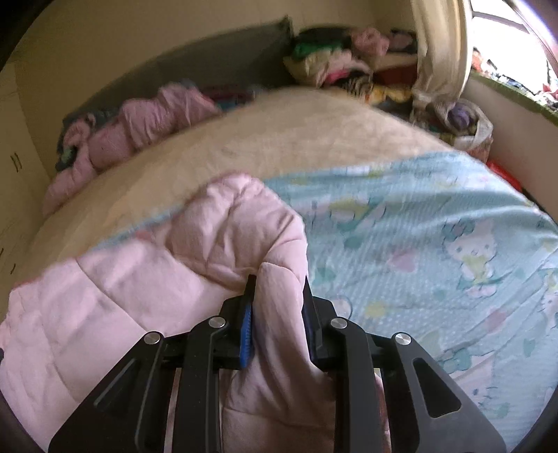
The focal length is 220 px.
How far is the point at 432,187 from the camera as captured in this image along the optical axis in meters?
0.242

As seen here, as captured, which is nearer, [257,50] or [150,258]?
[150,258]

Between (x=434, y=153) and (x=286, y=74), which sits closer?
(x=434, y=153)

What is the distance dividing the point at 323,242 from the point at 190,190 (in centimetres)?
30.1

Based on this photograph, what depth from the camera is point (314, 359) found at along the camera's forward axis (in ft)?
0.206

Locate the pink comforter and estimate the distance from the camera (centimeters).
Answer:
(146,279), 13.0 centimeters

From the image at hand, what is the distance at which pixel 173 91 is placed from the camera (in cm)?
80.5

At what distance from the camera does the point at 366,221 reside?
0.772 ft

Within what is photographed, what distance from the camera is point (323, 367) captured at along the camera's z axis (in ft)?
0.206

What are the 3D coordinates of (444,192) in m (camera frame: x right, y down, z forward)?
(0.224, -0.049, 0.222)

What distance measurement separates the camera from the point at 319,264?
0.697ft

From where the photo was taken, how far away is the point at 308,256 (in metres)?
0.222

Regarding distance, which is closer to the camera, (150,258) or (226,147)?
(150,258)

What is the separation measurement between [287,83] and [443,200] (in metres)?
1.611

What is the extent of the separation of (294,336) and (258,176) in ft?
1.132

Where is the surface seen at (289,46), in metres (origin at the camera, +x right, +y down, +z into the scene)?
(0.083, -1.402, 1.200)

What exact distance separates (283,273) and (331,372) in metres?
0.051

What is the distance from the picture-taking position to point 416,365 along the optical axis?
4.9 centimetres
